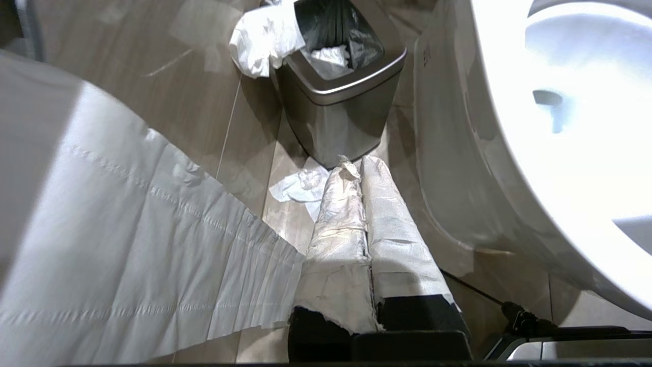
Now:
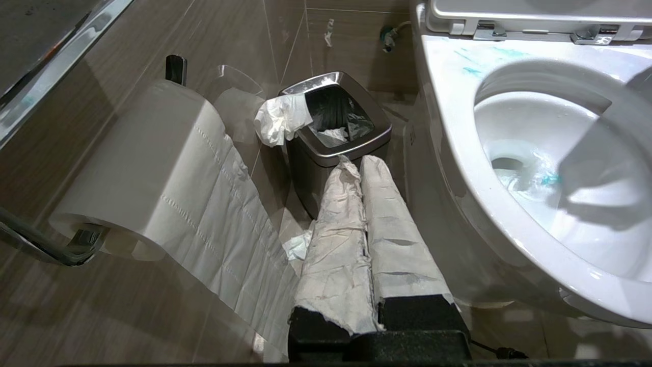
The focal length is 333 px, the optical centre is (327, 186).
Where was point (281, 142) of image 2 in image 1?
[266, 72]
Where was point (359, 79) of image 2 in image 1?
out of view
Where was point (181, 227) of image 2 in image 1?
[67, 336]
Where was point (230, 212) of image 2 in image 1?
[179, 239]
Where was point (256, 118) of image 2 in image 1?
[232, 42]
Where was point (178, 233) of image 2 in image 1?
[61, 350]
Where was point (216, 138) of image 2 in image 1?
[126, 147]
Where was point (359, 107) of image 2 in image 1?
[364, 22]
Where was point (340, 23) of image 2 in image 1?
out of view
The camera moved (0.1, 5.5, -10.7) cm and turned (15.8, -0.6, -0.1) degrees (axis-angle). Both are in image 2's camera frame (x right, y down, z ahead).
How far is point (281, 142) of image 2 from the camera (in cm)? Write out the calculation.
In image 1: (266, 72)
Lens distortion: small
Corrected for the turn = (266, 72) rotated by (-15.8, 0.6, 0.1) degrees = (273, 168)
Parallax in y = 168 − 142 = 26 px
Pixels from centre = 168 − 186 = -18 px
Depth = (focal length × move down − pixels from centre × move ahead) ÷ parallax = (333 × 5.5 − (-18) × (-10.7)) ÷ 26 = (1831.5 − 192.6) ÷ 26 = 1638.9 ÷ 26 = 63.0 cm
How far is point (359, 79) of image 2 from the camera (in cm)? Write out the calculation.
In image 1: out of view, so can't triangulate
Depth by eye ≈ 114.4 cm
